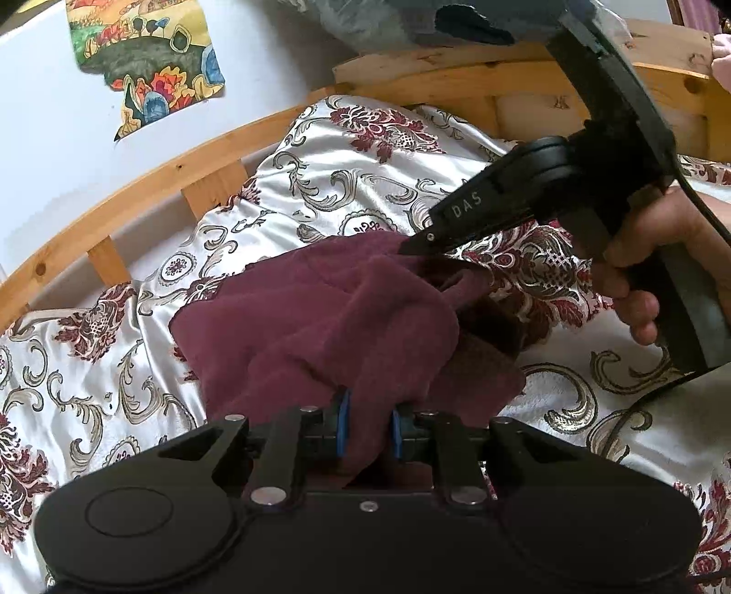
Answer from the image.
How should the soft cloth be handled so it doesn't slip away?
Pinch a thick fold of it firmly between the jaws and lift it slowly so it doesn't snag or slide out.

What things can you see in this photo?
A black gripper, a piece of cloth, a hand holding another black device, patterned fabric, wooden rails and a colourful picture on the wall.

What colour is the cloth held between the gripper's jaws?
Dark maroon

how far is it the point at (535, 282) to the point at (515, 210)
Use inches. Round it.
6 inches

